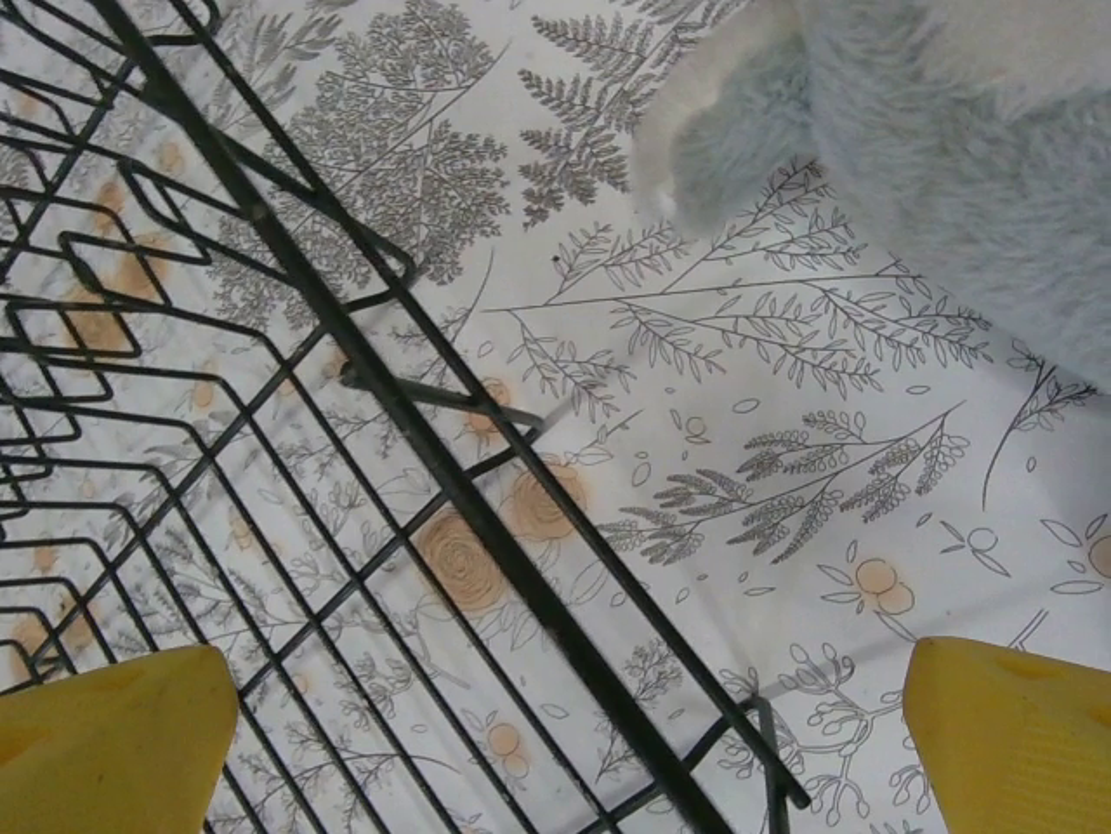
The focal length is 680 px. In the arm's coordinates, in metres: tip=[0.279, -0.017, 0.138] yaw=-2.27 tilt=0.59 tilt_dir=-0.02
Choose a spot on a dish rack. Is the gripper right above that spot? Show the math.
Dish rack: at (136, 47)
Where the gripper would land: (723, 533)
Gap right in the image ≈ -0.099 m
Gap up in the image ≈ 0.114 m
Image right, in the arm's axes = (cos(yaw), sin(yaw)) = (cos(-2.27), sin(-2.27)) = (-0.644, -0.765)
Image up, in the arm's axes = (-sin(yaw), cos(yaw)) = (0.765, -0.644)
Move = gap right × image right + gap up × image up = -0.099 × (-0.644, -0.765) + 0.114 × (0.765, -0.644) = (0.151, 0.002) m
New position = tip + move = (0.279, -0.017) + (0.151, 0.002) = (0.430, -0.015) m
Distance to move = √(0.151² + 0.002²) = 0.151 m
Lined up (within 0.02 m)? 0.151 ≥ 0.02, so no
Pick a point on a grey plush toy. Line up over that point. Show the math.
Grey plush toy: at (955, 117)
Where the gripper would land: (723, 533)
Gap right in the image ≈ 0.053 m
Gap up in the image ≈ 0.083 m
Image right, in the arm's axes = (cos(yaw), sin(yaw)) = (cos(-2.27), sin(-2.27)) = (-0.644, -0.765)
Image up, in the arm's axes = (-sin(yaw), cos(yaw)) = (0.765, -0.644)
Move = gap right × image right + gap up × image up = 0.053 × (-0.644, -0.765) + 0.083 × (0.765, -0.644) = (0.029, -0.094) m
New position = tip + move = (0.279, -0.017) + (0.029, -0.094) = (0.308, -0.111) m
Distance to move = √(0.029² + (-0.094)²) = 0.098 m
Lined up before moving (within 0.02 m)? 0.098 ≥ 0.02, so no
